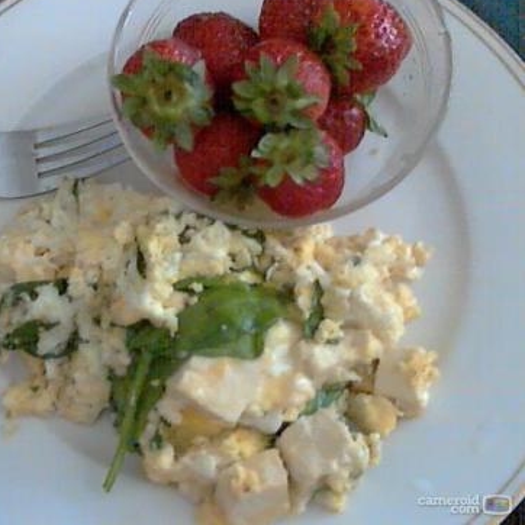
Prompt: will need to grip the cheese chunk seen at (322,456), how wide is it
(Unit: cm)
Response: about 3.1 cm

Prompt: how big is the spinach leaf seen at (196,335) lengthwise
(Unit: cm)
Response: about 9.2 cm

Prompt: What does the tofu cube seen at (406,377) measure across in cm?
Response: about 2.2 cm

